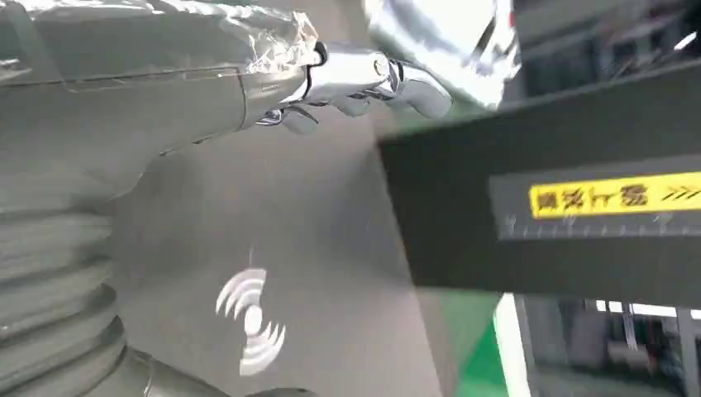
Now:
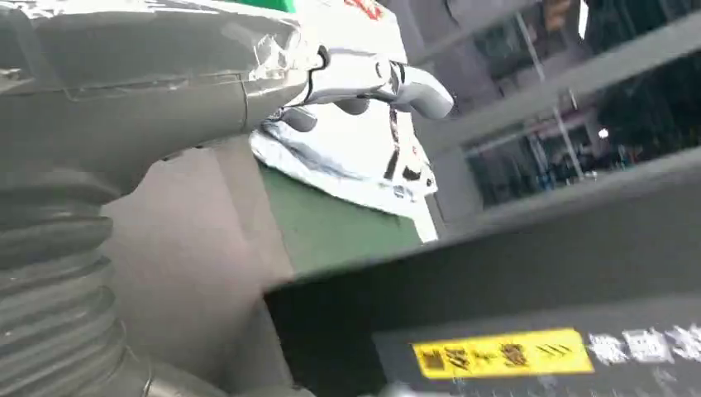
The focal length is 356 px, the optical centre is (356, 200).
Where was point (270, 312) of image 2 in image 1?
[383, 158]
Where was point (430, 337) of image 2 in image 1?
[546, 180]
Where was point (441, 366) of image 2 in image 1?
[553, 206]
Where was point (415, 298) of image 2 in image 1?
[542, 144]
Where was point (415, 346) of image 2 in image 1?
[532, 188]
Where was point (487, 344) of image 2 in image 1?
[608, 185]
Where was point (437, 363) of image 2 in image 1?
[551, 203]
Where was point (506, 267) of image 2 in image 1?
[651, 113]
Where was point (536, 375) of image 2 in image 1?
[653, 212]
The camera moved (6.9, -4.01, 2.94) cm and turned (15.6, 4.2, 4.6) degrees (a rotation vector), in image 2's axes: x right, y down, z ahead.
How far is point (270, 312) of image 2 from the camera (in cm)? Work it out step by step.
Same point in image 1: (383, 158)
Lens distortion: small
Corrected for the turn = (383, 158) rotated by (-15.6, -4.2, -4.6) degrees = (357, 254)
Parallax in x = 357 - 270 = 87 px
Pixels from centre = 357 - 356 = 1 px
Depth = (focal length * move right - pixels from centre * move ahead) / parallax = (356 * 6.9 - 1 * 2.94) / 87 = (2456.4 - 2.94) / 87 = 2453.46 / 87 = 28.2 cm
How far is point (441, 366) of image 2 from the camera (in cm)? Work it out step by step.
Same point in image 1: (553, 206)
Lens distortion: small
Corrected for the turn = (553, 206) rotated by (-15.6, -4.2, -4.6) degrees = (530, 289)
Parallax in x = 530 - 441 = 89 px
Pixels from centre = 530 - 356 = 174 px
Depth = (focal length * move right - pixels from centre * move ahead) / parallax = (356 * 6.9 - 174 * 2.94) / 89 = (2456.4 - 511.56) / 89 = 1944.84 / 89 = 21.9 cm
